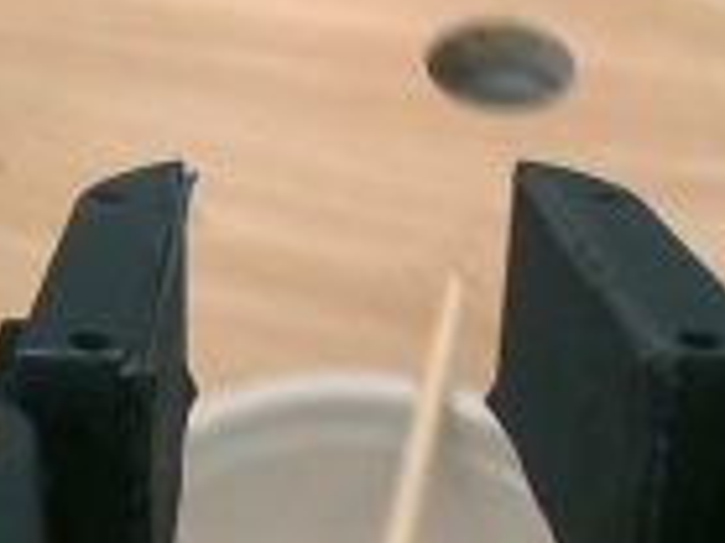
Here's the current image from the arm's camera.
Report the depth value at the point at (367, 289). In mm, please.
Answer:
323
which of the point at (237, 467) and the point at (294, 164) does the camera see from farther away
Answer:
point at (294, 164)
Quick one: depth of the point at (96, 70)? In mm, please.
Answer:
394
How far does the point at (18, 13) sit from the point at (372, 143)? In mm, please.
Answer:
157
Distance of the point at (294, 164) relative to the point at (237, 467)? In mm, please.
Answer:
142
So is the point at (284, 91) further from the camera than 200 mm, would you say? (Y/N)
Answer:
Y
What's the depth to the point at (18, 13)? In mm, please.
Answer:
420
